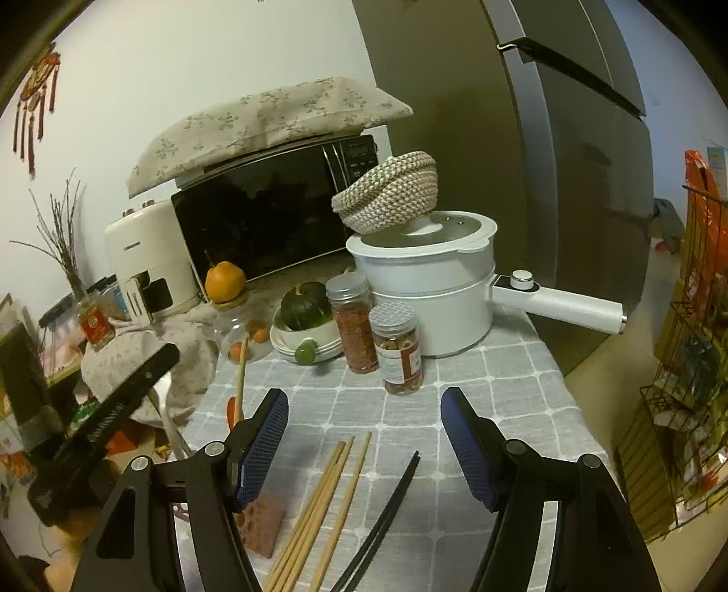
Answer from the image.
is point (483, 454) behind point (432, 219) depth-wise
No.

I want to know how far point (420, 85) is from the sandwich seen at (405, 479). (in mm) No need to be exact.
This photo doesn't show any sandwich.

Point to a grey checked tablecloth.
(500, 387)

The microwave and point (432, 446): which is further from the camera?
Probably the microwave.

